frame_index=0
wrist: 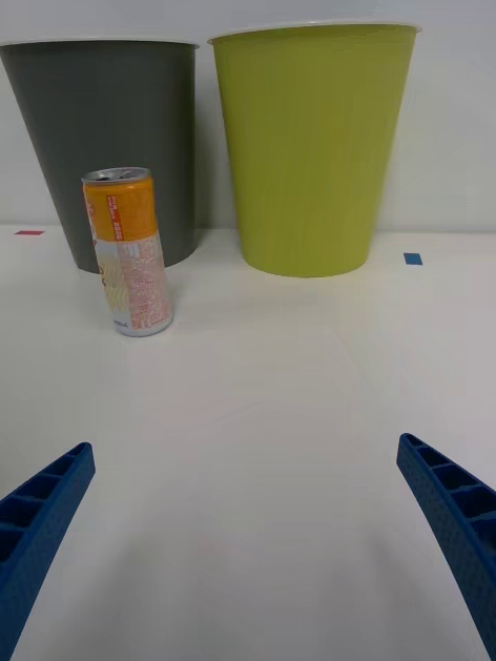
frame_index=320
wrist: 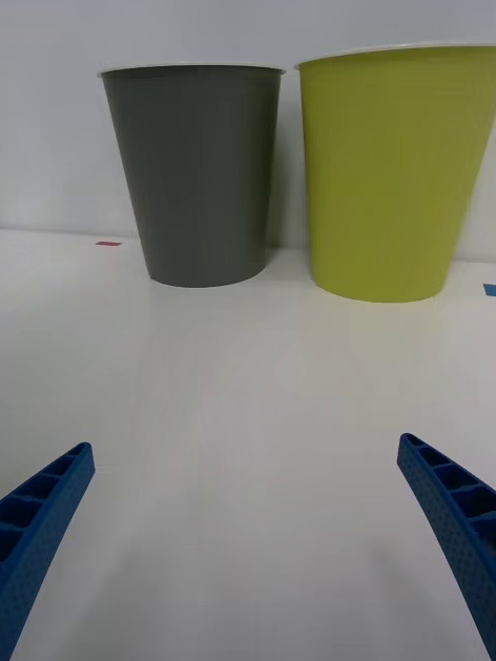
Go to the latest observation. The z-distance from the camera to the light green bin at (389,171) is 0.380 m.
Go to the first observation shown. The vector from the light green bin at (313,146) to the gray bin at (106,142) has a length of 0.203 m.
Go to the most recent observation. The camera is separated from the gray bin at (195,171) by 0.431 m.
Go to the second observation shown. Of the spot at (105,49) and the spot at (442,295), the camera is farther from the spot at (105,49).
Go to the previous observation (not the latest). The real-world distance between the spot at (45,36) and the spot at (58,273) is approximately 0.317 m.
